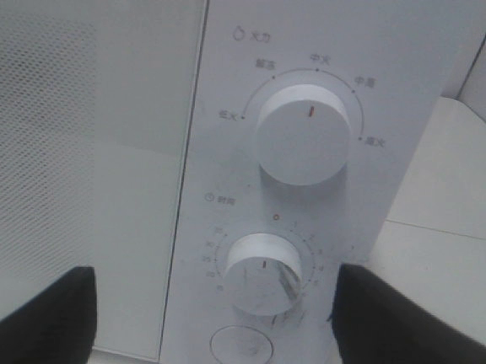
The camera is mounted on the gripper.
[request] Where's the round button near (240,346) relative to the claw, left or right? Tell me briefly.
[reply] right
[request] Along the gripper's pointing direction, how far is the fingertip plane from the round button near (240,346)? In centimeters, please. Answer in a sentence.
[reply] The round button near (240,346) is 9.2 cm ahead.
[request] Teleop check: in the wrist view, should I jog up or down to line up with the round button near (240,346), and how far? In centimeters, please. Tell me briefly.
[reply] Just 10.0 cm down.
